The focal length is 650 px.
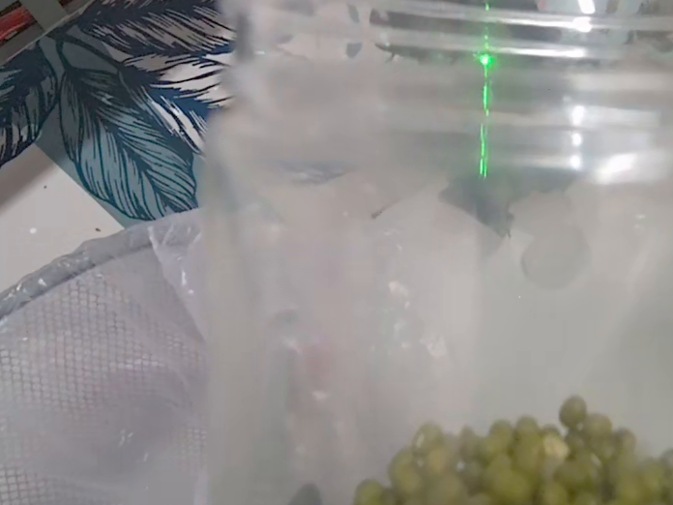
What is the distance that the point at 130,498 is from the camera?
0.377 m

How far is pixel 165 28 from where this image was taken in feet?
2.036

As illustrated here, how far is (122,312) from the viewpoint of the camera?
325 millimetres

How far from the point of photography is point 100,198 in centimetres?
64.2

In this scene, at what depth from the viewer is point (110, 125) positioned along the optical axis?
0.628 m

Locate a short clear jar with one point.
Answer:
[557,140]

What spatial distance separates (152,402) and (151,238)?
92 mm

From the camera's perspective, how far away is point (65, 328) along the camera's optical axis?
33.3cm

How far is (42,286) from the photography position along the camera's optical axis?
12.87 inches

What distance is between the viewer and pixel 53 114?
607 millimetres

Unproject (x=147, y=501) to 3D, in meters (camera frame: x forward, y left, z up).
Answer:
(0.382, 0.084, -0.110)

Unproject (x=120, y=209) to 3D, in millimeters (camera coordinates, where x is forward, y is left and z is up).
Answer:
(651, 178, 41)
